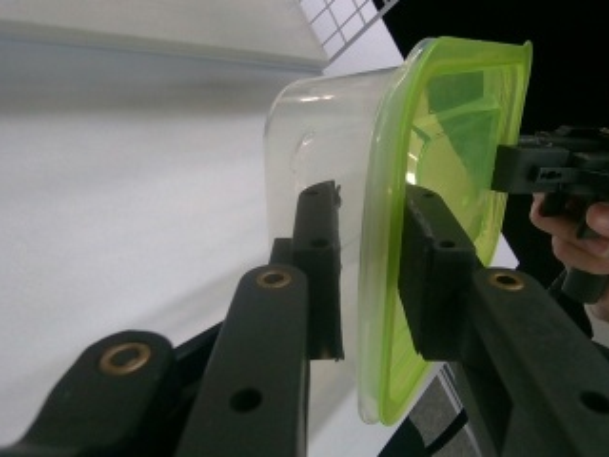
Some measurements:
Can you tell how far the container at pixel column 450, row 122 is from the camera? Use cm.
about 18.1 cm
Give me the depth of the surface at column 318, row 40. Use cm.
about 40.2 cm
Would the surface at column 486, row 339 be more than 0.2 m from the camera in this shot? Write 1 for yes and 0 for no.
0
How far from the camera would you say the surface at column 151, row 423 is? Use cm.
about 5.3 cm
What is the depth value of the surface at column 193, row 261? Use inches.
about 9.2 in
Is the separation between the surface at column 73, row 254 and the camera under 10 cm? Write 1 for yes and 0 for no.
0
